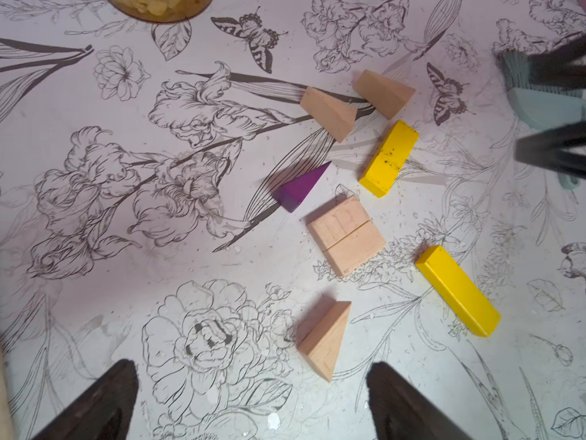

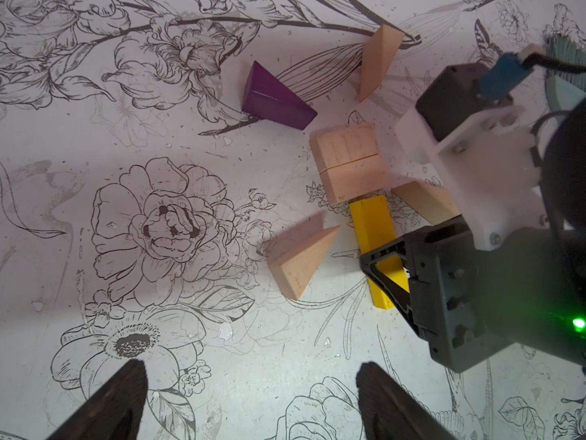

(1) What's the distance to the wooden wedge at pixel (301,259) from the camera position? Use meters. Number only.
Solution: 0.196
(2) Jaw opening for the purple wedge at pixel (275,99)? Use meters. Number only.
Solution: 0.033
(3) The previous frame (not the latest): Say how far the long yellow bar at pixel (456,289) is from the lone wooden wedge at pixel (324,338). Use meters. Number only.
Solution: 0.158
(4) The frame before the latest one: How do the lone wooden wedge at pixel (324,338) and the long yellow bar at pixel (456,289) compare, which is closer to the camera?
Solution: lone wooden wedge
